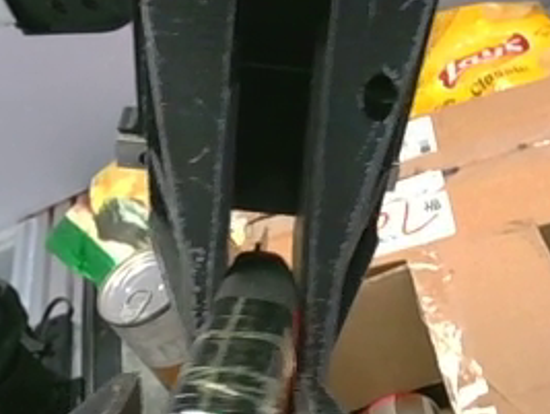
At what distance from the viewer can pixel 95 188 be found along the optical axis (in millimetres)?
737

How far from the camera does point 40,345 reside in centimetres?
73.4

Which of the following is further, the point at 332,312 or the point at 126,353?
the point at 126,353

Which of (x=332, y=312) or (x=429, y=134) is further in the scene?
(x=429, y=134)

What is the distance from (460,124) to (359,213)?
0.45 metres

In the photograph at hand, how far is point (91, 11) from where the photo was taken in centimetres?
29.5

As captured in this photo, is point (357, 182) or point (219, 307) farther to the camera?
point (357, 182)

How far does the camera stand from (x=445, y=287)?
48.4 cm

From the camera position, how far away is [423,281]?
1.609 feet

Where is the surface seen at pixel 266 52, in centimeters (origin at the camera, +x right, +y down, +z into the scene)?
(-0.2, -3.6, 19.4)

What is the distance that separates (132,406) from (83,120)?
2.532ft

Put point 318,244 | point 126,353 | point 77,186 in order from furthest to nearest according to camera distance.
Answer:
point 77,186 > point 126,353 > point 318,244

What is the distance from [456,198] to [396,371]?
0.407 feet

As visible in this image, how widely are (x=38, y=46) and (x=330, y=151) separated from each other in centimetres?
70.6

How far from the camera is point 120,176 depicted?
0.73m

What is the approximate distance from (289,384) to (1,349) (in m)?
0.54

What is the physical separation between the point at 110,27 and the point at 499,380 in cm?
27.0

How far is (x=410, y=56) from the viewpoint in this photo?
170 millimetres

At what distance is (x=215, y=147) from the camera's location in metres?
0.17

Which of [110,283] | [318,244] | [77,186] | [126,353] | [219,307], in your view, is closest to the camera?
[219,307]

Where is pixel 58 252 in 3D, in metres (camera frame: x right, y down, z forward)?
(-0.204, 0.043, 0.756)

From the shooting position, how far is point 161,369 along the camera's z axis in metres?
0.61

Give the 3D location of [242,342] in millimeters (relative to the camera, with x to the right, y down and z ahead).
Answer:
(-5, 22, 132)
